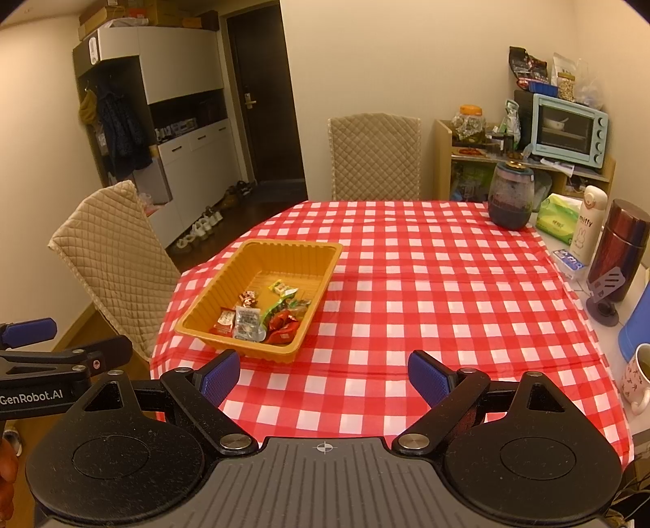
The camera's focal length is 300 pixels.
### What's the range from the camera to the spot at (369, 85)? Reply in plain English.
The spot at (369, 85) sits about 1.31 m away.

### i need the depth for the spot at (204, 104)
Reply in plain English.
The spot at (204, 104) sits about 2.56 m away.

### Depth to the spot at (464, 48), please. Reply in plain English.
Maybe 1.07 m.

### Hey, which is nearer the camera, the spot at (477, 97) or the spot at (161, 109)? Reply in plain English.
Closer: the spot at (477, 97)

